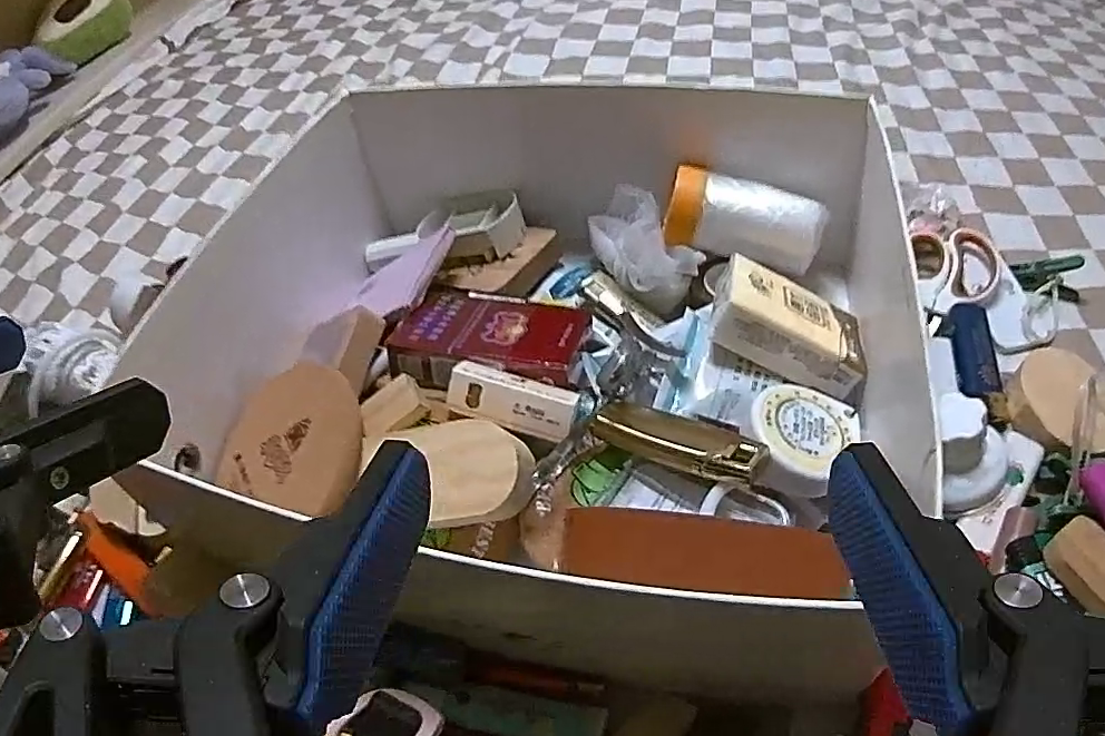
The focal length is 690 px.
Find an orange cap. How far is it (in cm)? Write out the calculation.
Position in the image: (691, 179)
Opposite edges: (675, 245), (695, 165)
Apparent size = √((695 - 675)² + (245 - 165)²) = 82 px
Real size ≈ 4.3 cm
Depth = focal length · real size / apparent size = 690 · 4.3 / 82 = 36.2 cm
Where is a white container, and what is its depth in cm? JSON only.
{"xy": [381, 155], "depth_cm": 40.7}
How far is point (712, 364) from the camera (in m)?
0.311
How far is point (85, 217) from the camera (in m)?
0.488
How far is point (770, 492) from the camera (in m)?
0.258
